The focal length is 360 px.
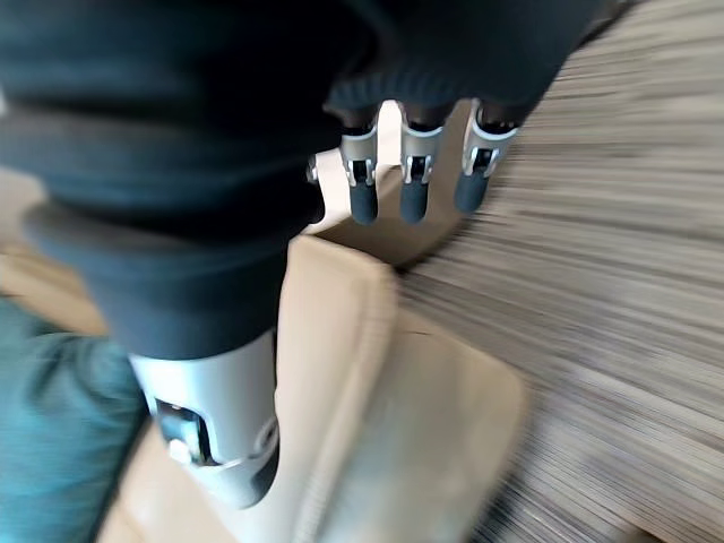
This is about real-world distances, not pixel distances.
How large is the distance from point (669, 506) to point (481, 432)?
324 millimetres

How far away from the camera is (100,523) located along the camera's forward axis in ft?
1.604

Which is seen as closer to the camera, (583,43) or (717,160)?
(717,160)

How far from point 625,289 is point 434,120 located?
587 mm

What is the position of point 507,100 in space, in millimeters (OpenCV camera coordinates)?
(37, -43, 82)

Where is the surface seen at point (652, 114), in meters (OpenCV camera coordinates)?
(0.519, -0.293, 0.601)

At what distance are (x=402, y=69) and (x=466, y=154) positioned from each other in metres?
0.102

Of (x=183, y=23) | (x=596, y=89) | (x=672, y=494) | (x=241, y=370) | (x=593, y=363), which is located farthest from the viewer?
(x=596, y=89)

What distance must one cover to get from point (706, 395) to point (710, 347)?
63 millimetres

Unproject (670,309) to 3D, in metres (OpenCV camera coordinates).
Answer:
(0.460, 0.030, 0.505)

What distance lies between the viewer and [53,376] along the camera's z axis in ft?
1.561

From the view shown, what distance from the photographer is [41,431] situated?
0.459 metres

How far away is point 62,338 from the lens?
516 millimetres

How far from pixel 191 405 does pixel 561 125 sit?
852 millimetres

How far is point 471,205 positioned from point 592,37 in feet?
2.717

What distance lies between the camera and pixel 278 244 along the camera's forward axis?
0.061m

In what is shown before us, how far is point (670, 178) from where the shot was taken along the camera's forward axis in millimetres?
555

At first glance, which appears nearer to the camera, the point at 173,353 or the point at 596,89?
the point at 173,353

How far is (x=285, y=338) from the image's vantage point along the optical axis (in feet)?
0.915

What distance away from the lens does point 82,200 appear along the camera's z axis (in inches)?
1.86

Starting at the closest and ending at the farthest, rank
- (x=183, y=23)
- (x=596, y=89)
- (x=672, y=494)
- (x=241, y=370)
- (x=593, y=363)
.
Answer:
(x=183, y=23)
(x=241, y=370)
(x=672, y=494)
(x=593, y=363)
(x=596, y=89)

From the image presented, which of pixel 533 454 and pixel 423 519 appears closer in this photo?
pixel 423 519

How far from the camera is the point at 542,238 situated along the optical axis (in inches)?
25.75
